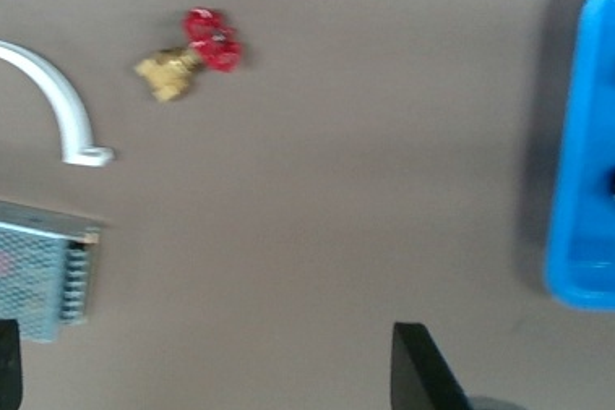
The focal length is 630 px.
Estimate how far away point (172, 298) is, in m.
0.54
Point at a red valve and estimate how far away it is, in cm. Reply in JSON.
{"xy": [213, 39], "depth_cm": 44.5}
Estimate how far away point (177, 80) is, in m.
0.47
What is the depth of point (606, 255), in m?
0.51
